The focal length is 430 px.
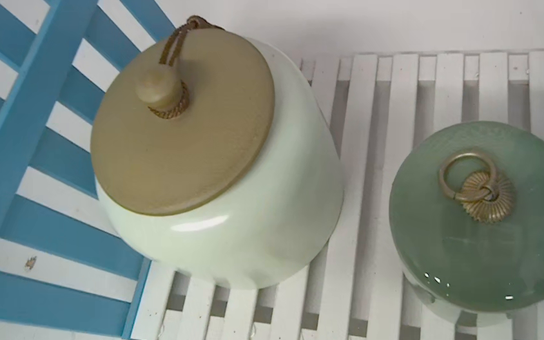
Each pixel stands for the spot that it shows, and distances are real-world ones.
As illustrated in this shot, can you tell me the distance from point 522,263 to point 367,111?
0.17 m

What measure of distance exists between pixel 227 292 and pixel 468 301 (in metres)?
0.17

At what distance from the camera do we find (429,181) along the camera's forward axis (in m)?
0.19

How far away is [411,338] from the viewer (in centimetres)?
25.9

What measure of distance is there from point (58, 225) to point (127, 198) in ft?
0.21

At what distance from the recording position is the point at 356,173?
30.3 cm

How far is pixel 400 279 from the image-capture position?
0.890 feet

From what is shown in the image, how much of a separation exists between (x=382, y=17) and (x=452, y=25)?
58 millimetres

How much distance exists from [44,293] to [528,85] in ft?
1.11

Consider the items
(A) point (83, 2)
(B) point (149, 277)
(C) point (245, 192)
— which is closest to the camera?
(C) point (245, 192)

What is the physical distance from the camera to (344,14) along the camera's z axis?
1.230ft

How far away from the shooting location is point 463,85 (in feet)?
1.02

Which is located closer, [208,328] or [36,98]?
[36,98]

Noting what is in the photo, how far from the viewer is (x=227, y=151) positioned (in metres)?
0.21

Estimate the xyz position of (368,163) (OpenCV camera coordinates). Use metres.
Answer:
(0.072, -0.004, 0.308)

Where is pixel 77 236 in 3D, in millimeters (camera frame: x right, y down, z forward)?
(-113, 37, 268)

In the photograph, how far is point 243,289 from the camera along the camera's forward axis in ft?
0.94

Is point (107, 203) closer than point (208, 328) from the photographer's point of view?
Yes

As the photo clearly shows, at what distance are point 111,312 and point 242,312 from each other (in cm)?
8.5

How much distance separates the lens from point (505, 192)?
17.9 cm

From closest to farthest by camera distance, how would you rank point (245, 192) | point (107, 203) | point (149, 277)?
point (245, 192), point (107, 203), point (149, 277)

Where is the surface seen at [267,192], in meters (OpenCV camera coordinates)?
(-0.001, 0.010, 0.214)

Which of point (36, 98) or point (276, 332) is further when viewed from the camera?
point (276, 332)
